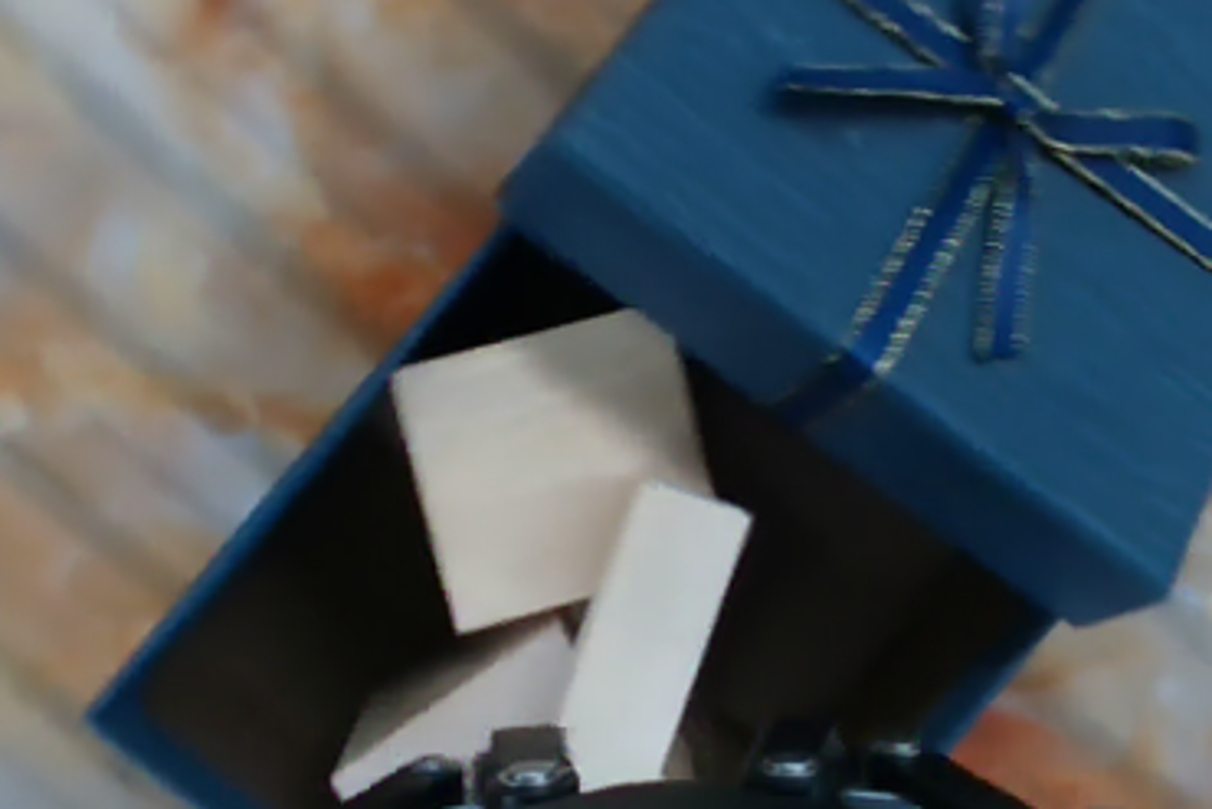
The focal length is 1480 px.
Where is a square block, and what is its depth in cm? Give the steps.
Location: (545, 417)
Edges: (424, 502), (697, 431)
Size in pixels = sqrt((697 - 424)^2 + (502 - 431)^2) = 282 px
Physical size: about 6.0 cm
Depth = focal length * physical size / size in pixels = 1480 * 6.0 / 282 = 31.5 cm
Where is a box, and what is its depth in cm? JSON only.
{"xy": [728, 194], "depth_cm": 28.4}
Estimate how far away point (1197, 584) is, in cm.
39.2
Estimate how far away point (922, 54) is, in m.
0.31
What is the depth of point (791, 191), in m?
0.29
